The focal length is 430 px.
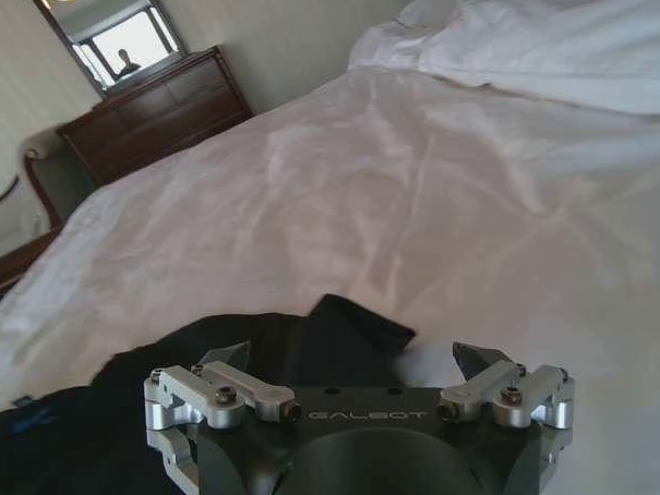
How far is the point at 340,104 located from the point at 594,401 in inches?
34.56

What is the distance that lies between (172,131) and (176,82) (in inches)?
12.26

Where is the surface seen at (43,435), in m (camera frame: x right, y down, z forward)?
(-0.262, 0.172, 0.386)

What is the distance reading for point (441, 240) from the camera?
42.2 cm

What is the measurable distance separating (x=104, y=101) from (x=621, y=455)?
10.319 feet

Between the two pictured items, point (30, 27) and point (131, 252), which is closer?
point (131, 252)

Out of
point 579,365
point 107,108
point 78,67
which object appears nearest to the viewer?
point 579,365

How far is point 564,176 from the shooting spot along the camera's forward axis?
41.7 centimetres

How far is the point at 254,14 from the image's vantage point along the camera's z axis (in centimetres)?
306.4

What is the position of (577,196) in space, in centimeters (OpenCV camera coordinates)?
(22.2, -4.5, 38.0)

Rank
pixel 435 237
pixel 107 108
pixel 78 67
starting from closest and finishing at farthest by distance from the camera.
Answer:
1. pixel 435 237
2. pixel 107 108
3. pixel 78 67

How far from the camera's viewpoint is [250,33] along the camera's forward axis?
10.200ft

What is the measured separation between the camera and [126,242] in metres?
0.826

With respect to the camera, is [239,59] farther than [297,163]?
Yes

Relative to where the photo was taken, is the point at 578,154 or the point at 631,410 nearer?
the point at 631,410

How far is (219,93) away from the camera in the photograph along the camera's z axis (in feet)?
9.187

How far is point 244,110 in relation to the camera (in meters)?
2.876

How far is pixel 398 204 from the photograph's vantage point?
513mm

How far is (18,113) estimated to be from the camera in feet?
10.046

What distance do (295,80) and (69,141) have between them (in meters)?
1.630

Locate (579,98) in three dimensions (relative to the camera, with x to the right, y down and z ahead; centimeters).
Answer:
(30.1, -18.0, 51.2)

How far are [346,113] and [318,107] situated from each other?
21.9cm

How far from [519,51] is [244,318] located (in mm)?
518
